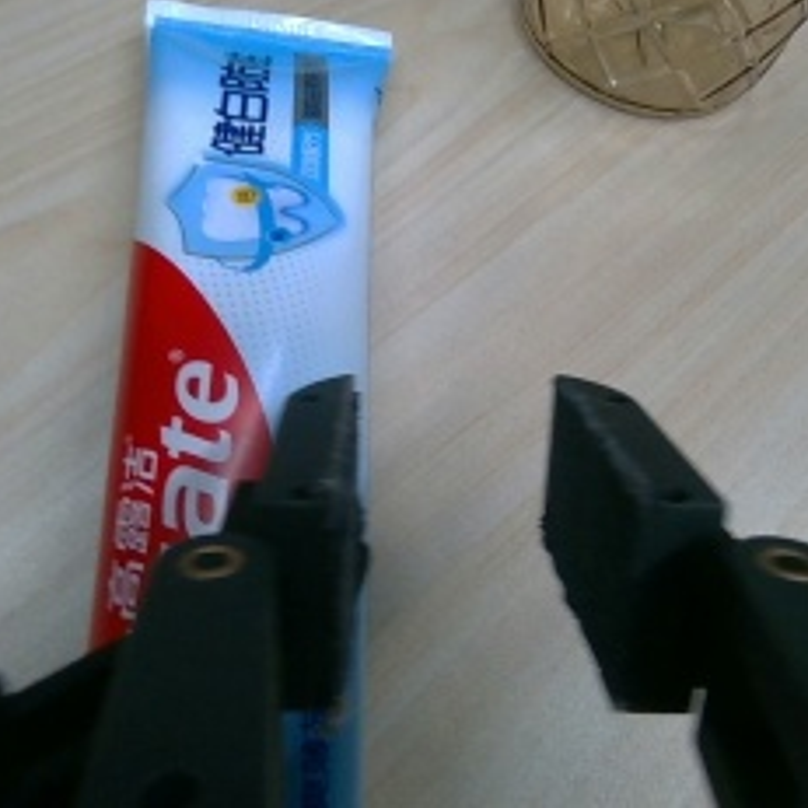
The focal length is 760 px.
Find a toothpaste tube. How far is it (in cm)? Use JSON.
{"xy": [246, 313], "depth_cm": 12.9}
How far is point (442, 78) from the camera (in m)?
0.195
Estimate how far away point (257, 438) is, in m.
0.110
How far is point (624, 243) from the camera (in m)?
0.179
